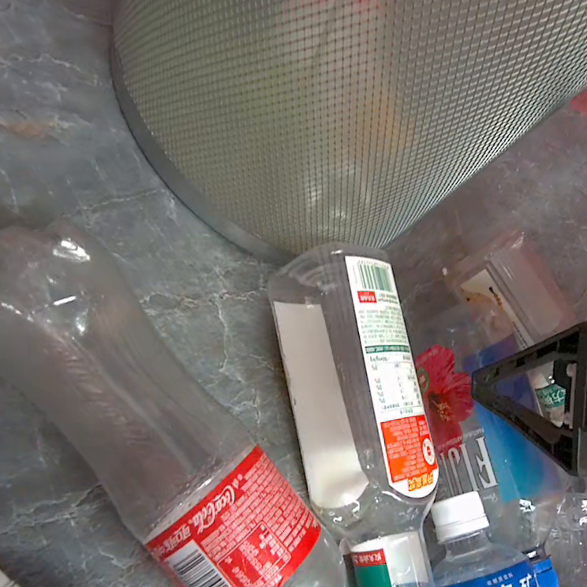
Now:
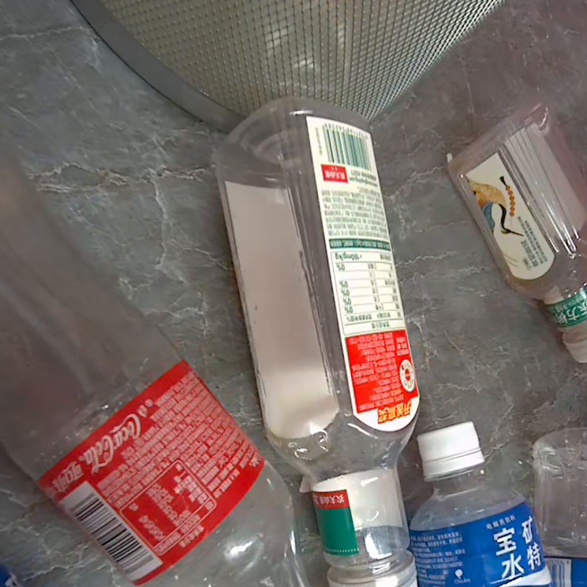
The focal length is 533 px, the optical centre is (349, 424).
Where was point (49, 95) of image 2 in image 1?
[140, 241]
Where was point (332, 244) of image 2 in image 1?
[367, 350]
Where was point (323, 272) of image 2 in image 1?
[360, 372]
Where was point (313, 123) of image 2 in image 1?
[351, 261]
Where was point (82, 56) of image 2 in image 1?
[163, 211]
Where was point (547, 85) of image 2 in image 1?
[521, 208]
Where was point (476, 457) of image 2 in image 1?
[481, 522]
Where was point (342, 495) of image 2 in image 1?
[379, 553]
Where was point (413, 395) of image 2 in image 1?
[433, 468]
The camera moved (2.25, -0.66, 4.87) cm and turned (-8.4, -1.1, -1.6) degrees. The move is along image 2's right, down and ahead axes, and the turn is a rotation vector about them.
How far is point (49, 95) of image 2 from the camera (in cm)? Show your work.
Match in image 1: (140, 241)
Lens distortion: small, but non-square pixels can throw off triangulation
Depth ≈ 22.4 cm
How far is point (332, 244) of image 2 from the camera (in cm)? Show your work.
Match in image 1: (367, 350)
Lens distortion: small, but non-square pixels can throw off triangulation
Depth ≈ 20.9 cm
